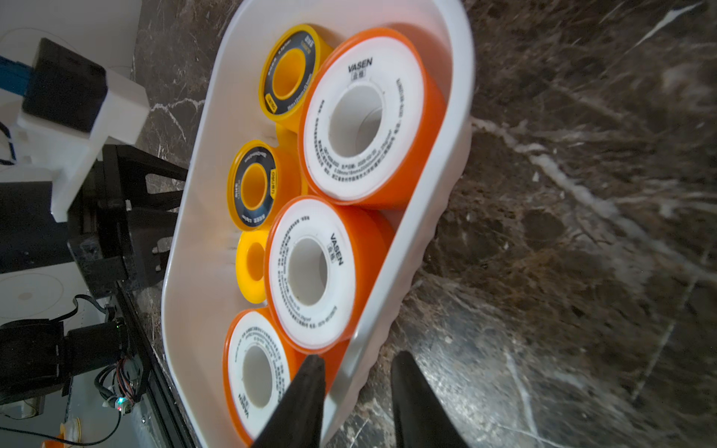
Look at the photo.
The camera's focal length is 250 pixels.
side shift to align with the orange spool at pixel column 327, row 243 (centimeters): 1.5 to the left
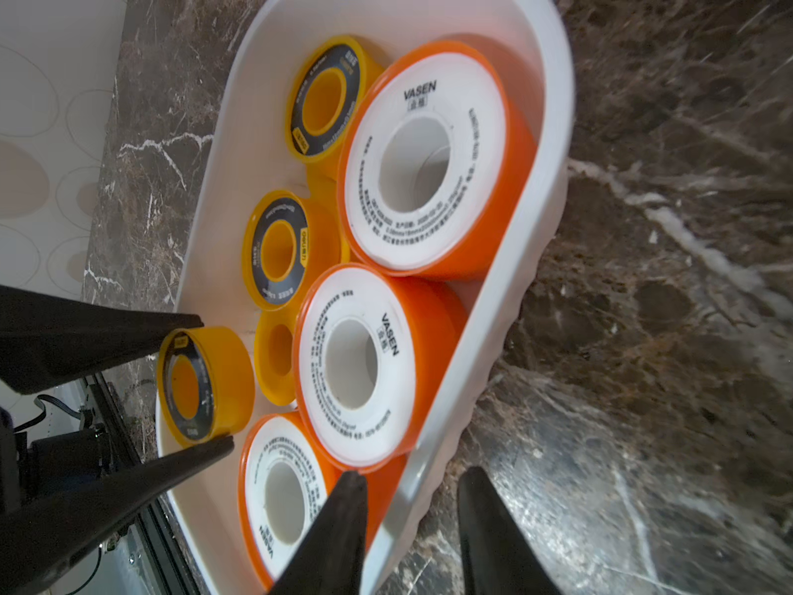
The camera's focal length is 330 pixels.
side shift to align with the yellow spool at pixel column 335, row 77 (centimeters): 3.6 to the left
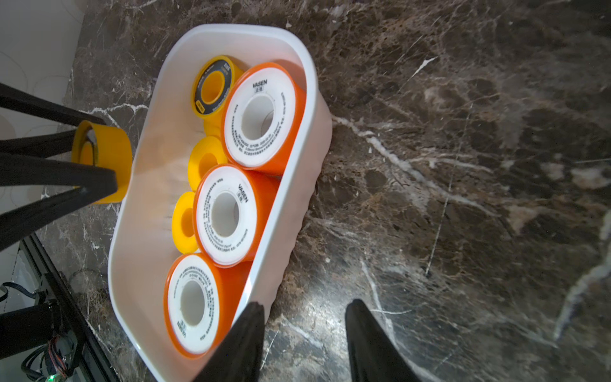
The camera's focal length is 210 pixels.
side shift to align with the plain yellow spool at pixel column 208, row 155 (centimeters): 9.8 to the left
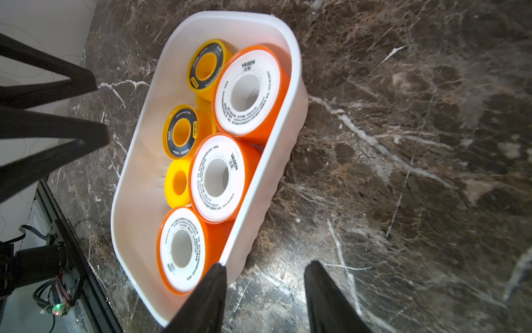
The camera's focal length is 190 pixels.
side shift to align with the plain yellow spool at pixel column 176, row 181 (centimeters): 11.0 to the left
